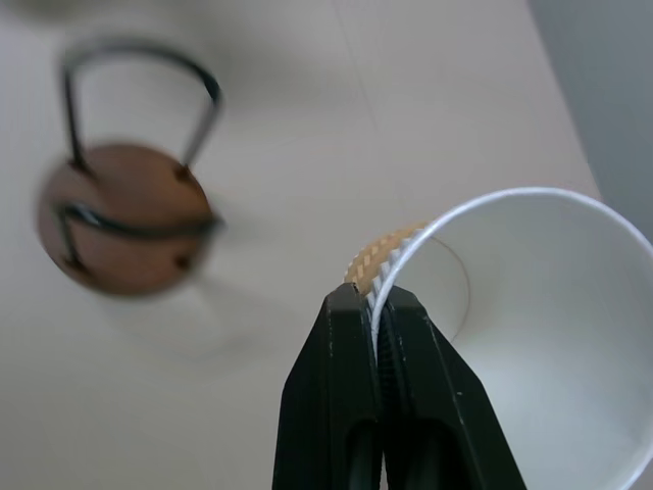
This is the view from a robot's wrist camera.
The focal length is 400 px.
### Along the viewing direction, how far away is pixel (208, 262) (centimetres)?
28.3

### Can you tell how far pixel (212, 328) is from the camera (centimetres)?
27.6

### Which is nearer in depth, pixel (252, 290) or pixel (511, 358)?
pixel (511, 358)

